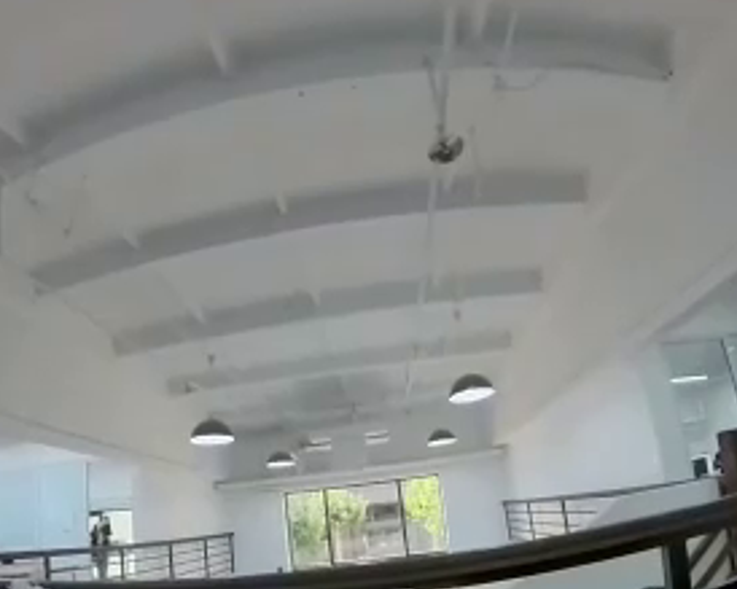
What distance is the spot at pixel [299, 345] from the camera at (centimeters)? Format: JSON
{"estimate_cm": 551.1}
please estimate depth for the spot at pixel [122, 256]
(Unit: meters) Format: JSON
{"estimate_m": 3.634}
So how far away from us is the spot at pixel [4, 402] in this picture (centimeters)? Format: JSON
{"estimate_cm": 316.9}
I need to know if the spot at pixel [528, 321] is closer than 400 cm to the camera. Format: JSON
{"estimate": false}
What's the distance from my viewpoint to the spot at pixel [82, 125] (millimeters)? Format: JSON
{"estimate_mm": 2426}
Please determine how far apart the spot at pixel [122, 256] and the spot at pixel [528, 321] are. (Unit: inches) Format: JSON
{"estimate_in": 199.2}
